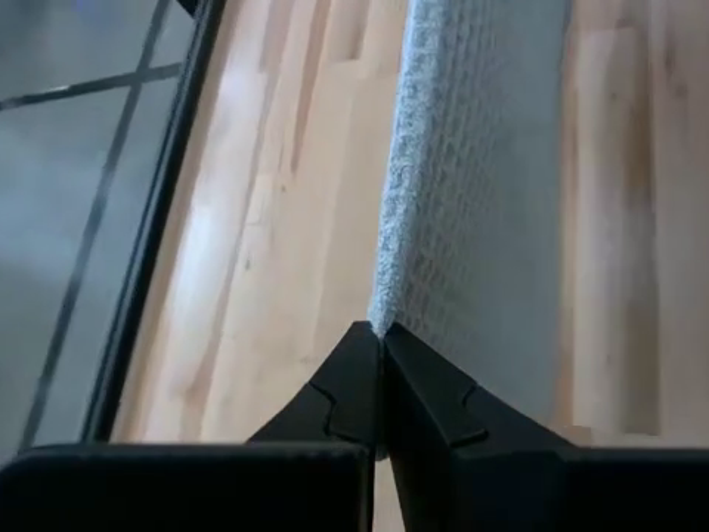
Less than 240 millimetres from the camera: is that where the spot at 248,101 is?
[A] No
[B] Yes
[A]
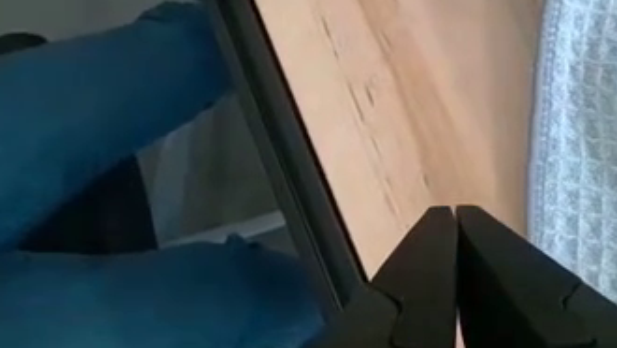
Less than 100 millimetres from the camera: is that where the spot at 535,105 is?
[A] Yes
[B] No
[B]
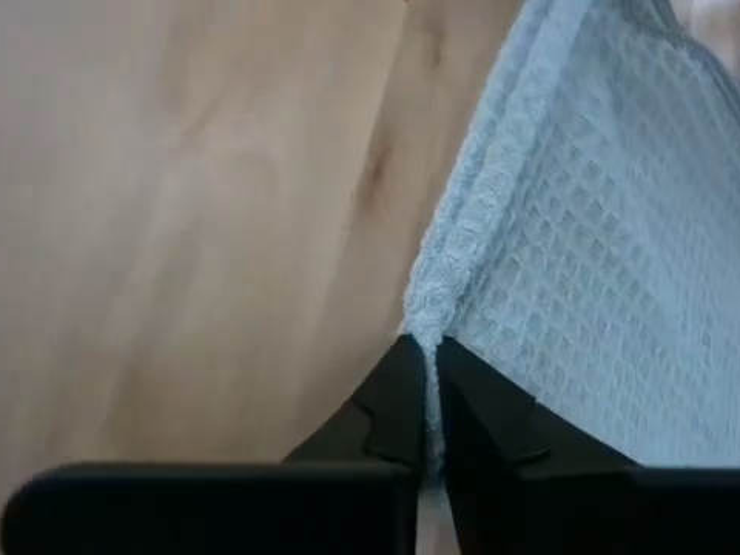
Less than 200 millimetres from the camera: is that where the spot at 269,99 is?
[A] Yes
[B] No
[A]
